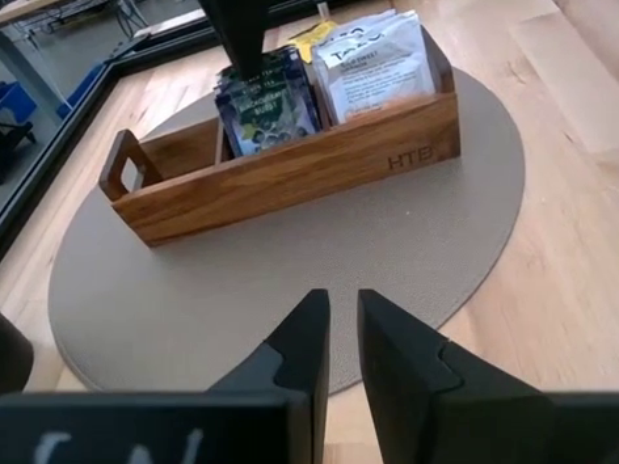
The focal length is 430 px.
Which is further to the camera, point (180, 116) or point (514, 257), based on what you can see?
point (180, 116)

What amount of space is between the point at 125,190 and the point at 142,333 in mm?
103

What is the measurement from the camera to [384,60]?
0.894ft

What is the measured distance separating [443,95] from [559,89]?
0.361ft

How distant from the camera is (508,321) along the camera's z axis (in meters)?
0.206

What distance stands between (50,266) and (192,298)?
159mm

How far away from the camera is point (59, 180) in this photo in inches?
17.76

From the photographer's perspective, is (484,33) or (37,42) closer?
(484,33)

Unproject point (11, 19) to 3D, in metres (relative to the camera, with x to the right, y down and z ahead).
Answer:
(-1.259, -0.898, 1.771)

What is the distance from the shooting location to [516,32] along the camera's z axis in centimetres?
37.2

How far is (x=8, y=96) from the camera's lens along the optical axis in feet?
8.840

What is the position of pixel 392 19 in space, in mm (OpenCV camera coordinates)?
(54, -137, 275)

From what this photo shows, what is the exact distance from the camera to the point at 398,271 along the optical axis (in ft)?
0.801

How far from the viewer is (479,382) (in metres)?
0.060

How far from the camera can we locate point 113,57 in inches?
24.01

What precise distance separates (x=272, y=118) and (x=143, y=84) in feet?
1.106

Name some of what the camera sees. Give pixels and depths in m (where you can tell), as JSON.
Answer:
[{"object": "round grey mat", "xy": [274, 312]}, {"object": "tray", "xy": [274, 163], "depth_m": 0.281}]

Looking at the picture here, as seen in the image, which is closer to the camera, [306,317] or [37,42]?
[306,317]
